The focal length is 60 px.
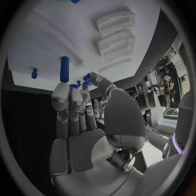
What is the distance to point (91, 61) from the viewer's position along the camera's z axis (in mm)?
129

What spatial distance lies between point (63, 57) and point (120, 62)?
0.149 meters

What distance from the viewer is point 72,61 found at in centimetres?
10.6

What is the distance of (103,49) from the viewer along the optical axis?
3.17 inches

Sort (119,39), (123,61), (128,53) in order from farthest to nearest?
(123,61)
(128,53)
(119,39)

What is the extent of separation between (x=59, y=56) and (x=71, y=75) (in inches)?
3.20

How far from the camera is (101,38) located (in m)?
0.076

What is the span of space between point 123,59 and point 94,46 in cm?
9.1

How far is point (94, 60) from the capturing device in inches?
4.97

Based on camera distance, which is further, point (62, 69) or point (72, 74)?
point (72, 74)

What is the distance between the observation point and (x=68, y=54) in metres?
0.087

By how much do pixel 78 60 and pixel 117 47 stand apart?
0.291 feet

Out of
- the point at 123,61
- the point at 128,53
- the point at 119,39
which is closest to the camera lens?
the point at 119,39

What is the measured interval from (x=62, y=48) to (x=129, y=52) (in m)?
0.134

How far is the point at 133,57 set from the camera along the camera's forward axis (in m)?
0.124

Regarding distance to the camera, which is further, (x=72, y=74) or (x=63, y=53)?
(x=72, y=74)

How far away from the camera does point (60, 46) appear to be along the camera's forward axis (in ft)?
0.216

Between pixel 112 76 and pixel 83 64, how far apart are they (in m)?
0.150

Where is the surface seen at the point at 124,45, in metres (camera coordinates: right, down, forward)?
(0.061, -0.092, 0.093)

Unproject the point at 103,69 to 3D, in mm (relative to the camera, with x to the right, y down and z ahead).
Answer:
(22, -75, 171)

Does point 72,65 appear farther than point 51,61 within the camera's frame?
Yes

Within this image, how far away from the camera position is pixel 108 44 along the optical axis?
7.7 cm

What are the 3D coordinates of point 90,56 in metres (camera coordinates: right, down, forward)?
(-0.013, -0.075, 0.110)
